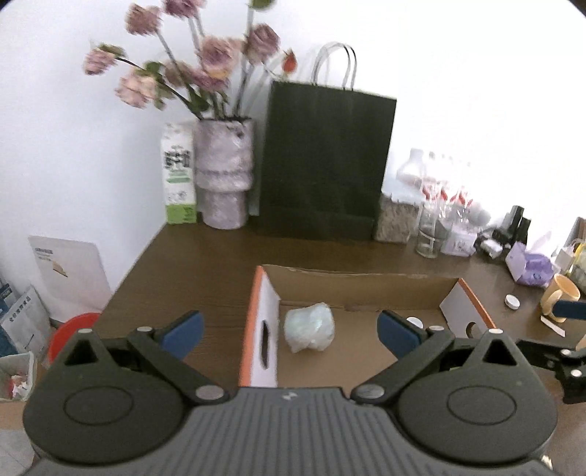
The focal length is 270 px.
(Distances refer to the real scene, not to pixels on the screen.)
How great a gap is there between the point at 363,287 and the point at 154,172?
0.60m

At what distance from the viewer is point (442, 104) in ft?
1.80

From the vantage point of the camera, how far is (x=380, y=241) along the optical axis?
2.068 feet

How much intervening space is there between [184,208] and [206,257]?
0.17 meters

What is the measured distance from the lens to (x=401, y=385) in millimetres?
61

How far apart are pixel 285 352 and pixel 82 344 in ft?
0.98

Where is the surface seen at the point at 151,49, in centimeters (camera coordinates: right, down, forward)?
(-34.4, -48.3, 48.0)

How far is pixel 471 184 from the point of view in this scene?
2.051 feet

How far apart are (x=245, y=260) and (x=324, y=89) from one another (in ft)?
1.21

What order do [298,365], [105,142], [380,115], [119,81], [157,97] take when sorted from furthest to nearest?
[105,142] → [119,81] → [380,115] → [157,97] → [298,365]

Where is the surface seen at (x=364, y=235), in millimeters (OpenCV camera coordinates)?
(169, -21, 609)

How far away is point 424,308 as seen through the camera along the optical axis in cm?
42.9

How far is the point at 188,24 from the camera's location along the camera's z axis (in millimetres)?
456

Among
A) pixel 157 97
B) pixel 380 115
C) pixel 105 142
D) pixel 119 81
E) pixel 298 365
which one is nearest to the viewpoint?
pixel 298 365

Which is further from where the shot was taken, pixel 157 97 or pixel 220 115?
pixel 220 115

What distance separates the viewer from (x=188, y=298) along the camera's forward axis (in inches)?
16.28

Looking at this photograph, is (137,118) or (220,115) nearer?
(220,115)

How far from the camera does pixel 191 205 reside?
603 mm

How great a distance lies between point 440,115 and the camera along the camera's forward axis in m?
0.56

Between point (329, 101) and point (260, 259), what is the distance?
0.34 meters

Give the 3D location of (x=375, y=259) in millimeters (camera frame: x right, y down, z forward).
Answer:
(182, 31, 568)

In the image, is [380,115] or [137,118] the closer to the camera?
[380,115]

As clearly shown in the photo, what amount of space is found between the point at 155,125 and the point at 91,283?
68.0 cm
